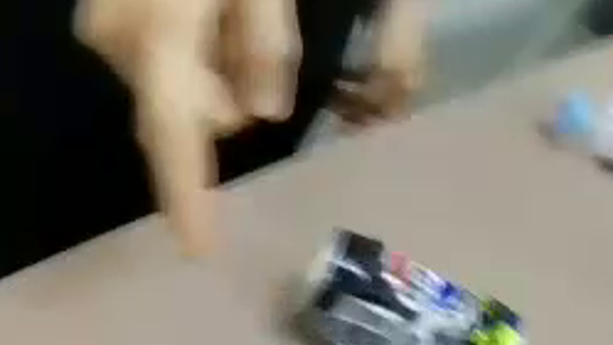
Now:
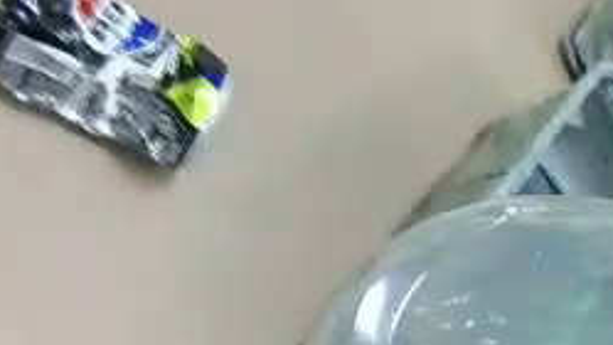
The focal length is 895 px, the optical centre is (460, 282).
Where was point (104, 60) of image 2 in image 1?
[416, 315]
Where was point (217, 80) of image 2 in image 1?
[514, 326]
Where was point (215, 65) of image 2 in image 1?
[509, 315]
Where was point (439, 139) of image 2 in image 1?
out of view
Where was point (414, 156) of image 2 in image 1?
out of view
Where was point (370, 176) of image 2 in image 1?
out of view
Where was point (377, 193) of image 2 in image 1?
out of view
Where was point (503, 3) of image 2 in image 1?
out of view
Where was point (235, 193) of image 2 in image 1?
out of view
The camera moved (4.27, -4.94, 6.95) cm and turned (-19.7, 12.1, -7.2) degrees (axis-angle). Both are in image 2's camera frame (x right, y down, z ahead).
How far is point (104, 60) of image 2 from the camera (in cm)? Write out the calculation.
Same point in image 1: (416, 315)
Lens distortion: too large to triangulate
Depth ≈ 34.5 cm
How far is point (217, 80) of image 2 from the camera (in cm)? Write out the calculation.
Same point in image 1: (514, 326)
Lens distortion: too large to triangulate
Depth ≈ 36.3 cm
